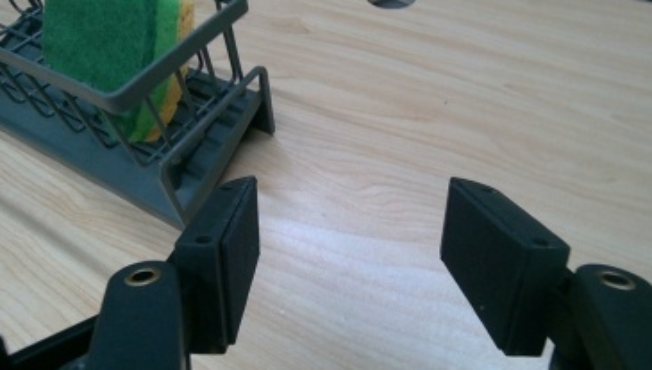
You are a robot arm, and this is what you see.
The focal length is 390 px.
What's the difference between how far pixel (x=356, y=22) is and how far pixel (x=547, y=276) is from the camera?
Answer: 29.0 cm
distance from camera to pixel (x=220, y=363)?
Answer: 19.0 cm
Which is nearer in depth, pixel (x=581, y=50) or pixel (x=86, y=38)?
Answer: pixel (x=86, y=38)
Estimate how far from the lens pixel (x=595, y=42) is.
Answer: 33.8 cm
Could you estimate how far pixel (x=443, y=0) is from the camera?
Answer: 38.0 cm
